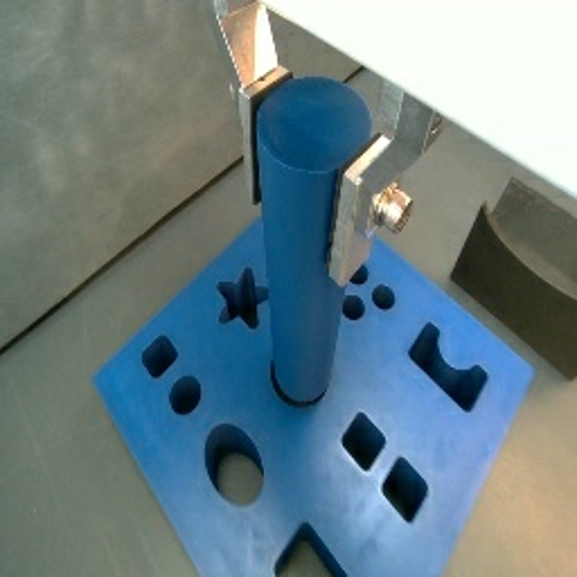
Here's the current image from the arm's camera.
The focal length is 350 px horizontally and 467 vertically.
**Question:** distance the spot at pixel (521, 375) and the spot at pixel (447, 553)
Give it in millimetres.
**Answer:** I'd say 114 mm.

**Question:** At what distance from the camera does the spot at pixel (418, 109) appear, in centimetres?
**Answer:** It's about 10.2 cm away.

